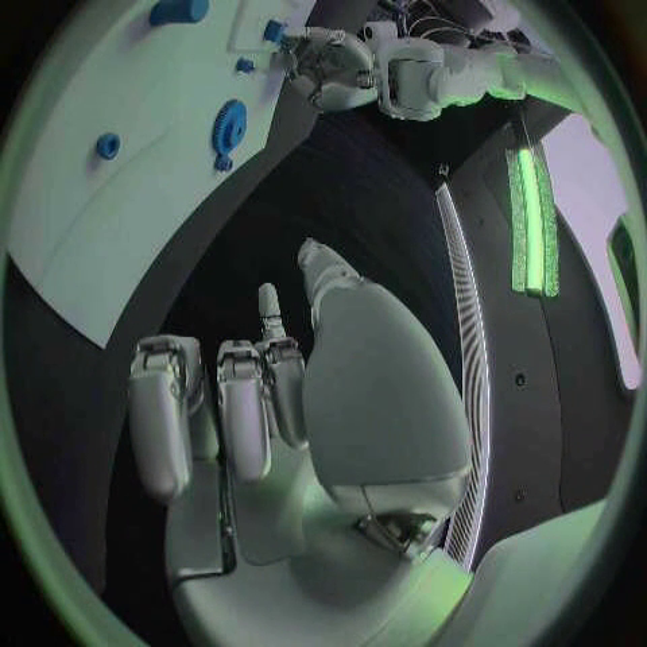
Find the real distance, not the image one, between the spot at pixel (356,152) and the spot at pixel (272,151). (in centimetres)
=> 132.2 centimetres
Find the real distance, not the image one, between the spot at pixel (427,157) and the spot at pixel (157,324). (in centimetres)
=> 297.8 centimetres
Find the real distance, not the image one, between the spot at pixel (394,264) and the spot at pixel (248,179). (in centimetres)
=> 92.3 centimetres
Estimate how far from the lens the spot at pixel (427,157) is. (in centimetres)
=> 181.5 centimetres
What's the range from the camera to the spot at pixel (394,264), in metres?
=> 1.028 metres
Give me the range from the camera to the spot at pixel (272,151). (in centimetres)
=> 37.4 centimetres
